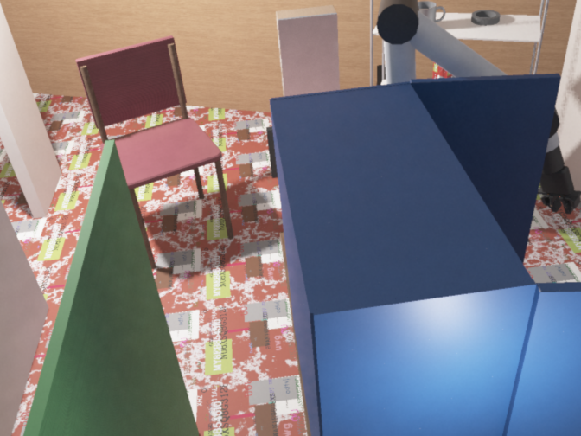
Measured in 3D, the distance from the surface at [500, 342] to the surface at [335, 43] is 2228mm.
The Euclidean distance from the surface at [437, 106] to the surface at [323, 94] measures 197mm.
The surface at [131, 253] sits 1418mm from the camera.
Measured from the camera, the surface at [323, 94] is 1004mm away.
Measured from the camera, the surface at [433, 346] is 667mm away.
